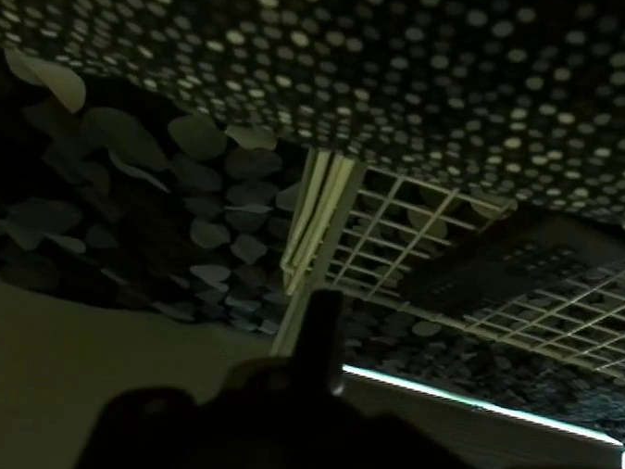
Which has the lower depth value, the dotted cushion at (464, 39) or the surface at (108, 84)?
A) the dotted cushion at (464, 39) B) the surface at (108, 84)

A)

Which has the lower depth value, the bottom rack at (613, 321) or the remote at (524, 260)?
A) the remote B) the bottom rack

A)

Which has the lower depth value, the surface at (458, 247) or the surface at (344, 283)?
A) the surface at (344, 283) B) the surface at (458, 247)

B)

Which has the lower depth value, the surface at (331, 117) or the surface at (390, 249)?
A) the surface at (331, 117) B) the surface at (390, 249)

A)

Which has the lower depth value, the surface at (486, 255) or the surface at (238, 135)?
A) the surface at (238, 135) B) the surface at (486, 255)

B)

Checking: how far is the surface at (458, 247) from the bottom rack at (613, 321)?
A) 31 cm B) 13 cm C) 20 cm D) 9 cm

B)

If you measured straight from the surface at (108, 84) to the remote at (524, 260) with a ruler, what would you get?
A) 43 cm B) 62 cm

A)

